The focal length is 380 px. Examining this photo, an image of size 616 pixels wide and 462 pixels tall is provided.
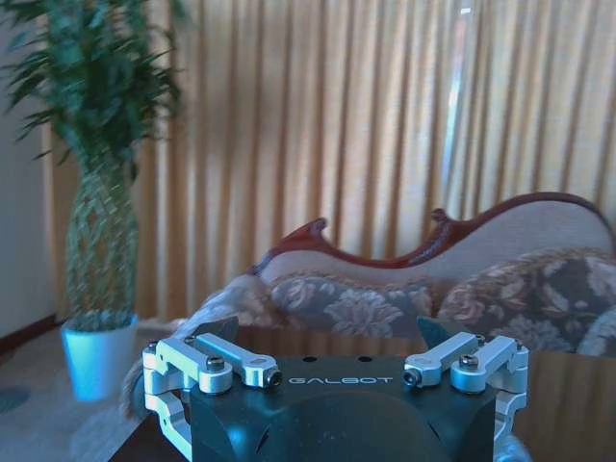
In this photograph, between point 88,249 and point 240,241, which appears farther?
point 240,241

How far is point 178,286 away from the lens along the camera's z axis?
249.1 cm

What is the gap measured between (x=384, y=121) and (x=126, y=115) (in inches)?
54.70

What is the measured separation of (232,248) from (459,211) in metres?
1.44

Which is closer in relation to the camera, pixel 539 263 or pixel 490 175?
pixel 539 263

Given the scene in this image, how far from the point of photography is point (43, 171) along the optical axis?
240.5 centimetres

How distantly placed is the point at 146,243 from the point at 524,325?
2.16 meters

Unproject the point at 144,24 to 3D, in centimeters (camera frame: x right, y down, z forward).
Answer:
(-76.9, -98.8, 175.5)

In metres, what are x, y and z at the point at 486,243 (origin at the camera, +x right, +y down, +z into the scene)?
(0.811, 0.032, 1.731)

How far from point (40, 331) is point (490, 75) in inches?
125.89

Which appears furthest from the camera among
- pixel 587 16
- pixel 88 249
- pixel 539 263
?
pixel 587 16

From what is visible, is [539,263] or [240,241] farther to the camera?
[240,241]

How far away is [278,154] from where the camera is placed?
2.34 m

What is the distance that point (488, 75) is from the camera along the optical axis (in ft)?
7.18

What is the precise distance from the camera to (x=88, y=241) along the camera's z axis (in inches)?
67.21

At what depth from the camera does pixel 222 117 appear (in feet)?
7.63

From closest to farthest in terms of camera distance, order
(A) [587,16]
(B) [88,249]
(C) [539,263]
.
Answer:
(C) [539,263] → (B) [88,249] → (A) [587,16]

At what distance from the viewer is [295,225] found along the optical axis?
93.21 inches

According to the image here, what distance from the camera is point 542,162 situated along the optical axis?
2.24 m

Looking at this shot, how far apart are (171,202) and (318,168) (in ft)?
3.14

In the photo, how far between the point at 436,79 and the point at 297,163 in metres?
0.94

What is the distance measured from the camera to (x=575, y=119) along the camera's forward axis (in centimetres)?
219.3

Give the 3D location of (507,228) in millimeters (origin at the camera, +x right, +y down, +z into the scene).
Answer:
(904, -34, 1722)
